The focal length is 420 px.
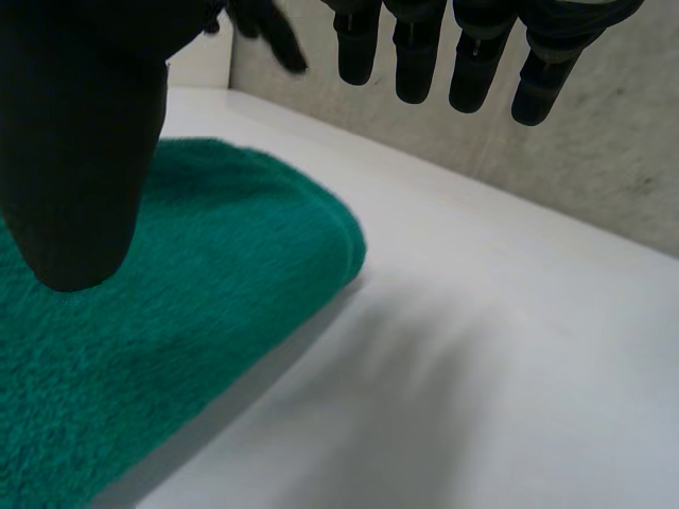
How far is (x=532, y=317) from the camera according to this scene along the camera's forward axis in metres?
0.304

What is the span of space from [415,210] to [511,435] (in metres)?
0.284

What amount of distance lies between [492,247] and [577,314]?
0.345 feet

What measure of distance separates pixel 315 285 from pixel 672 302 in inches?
14.34

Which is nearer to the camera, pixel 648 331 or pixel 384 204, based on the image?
pixel 648 331

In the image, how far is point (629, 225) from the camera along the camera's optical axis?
0.552m

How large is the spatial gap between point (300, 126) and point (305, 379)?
1.884 feet

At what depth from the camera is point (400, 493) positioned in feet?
0.534

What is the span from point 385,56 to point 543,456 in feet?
2.135

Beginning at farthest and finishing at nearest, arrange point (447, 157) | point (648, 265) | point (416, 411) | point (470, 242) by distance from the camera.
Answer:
1. point (447, 157)
2. point (648, 265)
3. point (470, 242)
4. point (416, 411)

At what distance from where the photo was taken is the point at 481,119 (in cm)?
62.9

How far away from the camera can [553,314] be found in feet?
1.030

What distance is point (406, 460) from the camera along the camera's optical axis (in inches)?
6.94

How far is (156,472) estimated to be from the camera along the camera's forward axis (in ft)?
0.491

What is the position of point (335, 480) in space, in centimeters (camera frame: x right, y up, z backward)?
(0.0, -8.9, -16.1)

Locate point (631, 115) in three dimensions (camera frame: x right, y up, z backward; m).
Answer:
(0.372, 0.171, -0.520)

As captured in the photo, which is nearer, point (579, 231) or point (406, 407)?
point (406, 407)

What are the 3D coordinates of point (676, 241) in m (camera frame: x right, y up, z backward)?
(0.433, 0.013, -0.526)

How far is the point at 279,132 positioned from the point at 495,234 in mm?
360

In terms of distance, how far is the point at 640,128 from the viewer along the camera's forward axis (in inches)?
20.42

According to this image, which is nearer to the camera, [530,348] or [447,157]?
[530,348]

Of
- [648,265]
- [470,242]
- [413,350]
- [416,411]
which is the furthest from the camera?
[648,265]

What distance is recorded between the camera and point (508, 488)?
0.174 m
